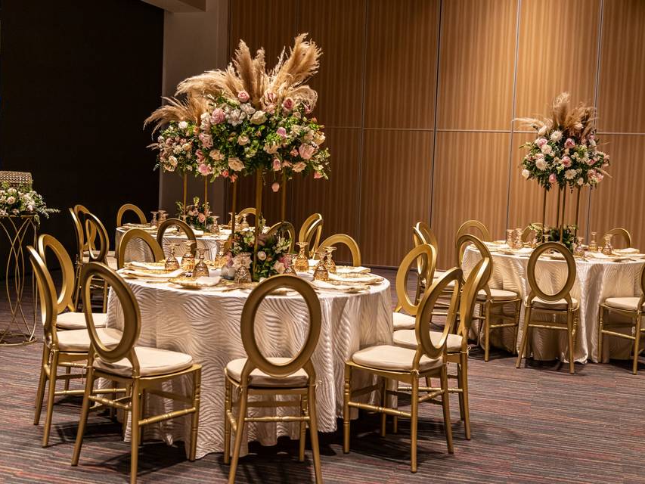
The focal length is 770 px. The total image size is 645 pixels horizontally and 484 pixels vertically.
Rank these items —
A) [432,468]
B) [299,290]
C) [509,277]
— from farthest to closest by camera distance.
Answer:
[509,277] > [432,468] > [299,290]

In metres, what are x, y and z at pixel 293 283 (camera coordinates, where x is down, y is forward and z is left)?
(0.16, 3.06, 0.11)

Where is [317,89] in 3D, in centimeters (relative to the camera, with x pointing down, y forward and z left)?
(-228, 1145, 8)

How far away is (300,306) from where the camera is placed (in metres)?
3.65

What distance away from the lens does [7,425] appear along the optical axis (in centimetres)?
412

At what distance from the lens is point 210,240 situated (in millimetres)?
7179

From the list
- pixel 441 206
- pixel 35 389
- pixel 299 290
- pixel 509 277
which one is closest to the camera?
pixel 299 290

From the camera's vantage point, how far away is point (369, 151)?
11240 millimetres

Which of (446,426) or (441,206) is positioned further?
(441,206)

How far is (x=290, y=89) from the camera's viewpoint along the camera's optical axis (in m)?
3.90

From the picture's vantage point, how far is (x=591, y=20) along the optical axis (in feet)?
32.9

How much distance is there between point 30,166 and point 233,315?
22.4 ft

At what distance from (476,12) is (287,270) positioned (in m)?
7.57

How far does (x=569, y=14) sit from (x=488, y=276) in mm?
7102

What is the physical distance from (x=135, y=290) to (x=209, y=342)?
0.52 metres

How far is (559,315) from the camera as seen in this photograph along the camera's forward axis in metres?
6.13

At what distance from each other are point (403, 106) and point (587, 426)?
23.7 feet

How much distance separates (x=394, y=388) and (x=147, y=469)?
1694 mm

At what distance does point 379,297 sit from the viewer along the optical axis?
4093 mm

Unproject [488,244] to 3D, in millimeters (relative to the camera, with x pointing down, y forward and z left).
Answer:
(25, 7272, -1580)

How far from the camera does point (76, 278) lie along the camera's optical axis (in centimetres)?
801

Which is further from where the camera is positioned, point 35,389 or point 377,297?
point 35,389

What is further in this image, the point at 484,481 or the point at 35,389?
the point at 35,389
